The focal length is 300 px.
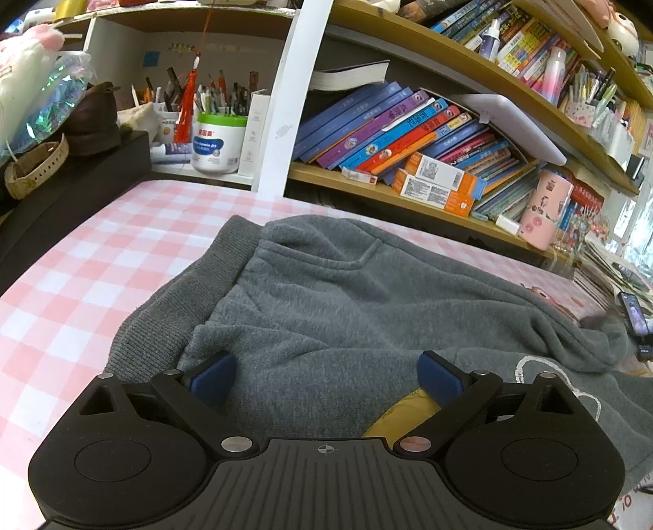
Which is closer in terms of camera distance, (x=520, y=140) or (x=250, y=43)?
(x=520, y=140)

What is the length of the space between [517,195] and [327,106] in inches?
17.62

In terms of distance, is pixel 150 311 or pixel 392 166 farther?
pixel 392 166

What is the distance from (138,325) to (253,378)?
0.06 meters

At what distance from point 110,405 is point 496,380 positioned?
12.4 centimetres

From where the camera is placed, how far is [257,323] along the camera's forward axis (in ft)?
0.51

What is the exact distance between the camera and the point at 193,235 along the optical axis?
28.5 centimetres

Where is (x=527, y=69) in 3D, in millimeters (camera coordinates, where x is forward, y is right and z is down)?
(412, 415, -439)

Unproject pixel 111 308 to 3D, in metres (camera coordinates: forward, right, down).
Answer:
(0.172, -0.149, 0.019)

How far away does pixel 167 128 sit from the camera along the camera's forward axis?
48.9 centimetres

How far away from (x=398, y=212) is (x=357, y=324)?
1.340ft

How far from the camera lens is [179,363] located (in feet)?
0.40

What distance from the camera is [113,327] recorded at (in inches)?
6.27

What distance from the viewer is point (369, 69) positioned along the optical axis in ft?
1.27

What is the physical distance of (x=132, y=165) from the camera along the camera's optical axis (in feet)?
1.16

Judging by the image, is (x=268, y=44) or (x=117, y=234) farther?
(x=268, y=44)

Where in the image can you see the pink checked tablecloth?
[82,277]

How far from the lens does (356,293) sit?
0.21m
